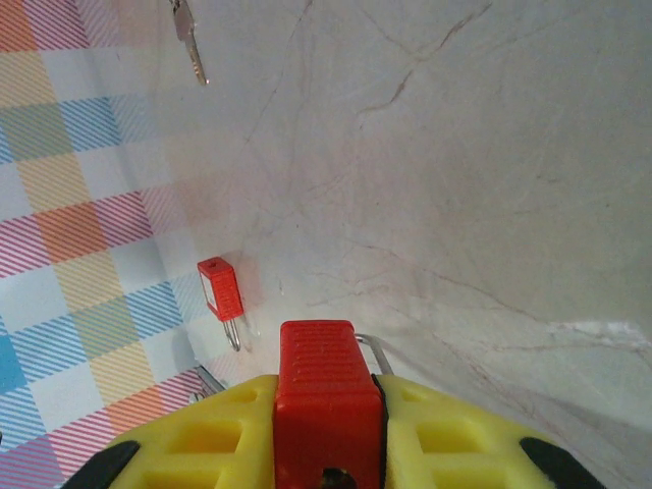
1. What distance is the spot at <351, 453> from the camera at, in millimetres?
Approximately 76 millimetres.
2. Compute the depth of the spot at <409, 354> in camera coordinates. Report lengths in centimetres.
Looks like 15.7 centimetres.
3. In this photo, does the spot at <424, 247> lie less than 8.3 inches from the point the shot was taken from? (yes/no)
Yes
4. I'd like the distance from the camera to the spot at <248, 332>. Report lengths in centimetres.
Its depth is about 35.3 centimetres.
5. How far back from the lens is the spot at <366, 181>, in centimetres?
14.7 centimetres, roughly.
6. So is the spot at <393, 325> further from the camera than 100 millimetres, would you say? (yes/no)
Yes
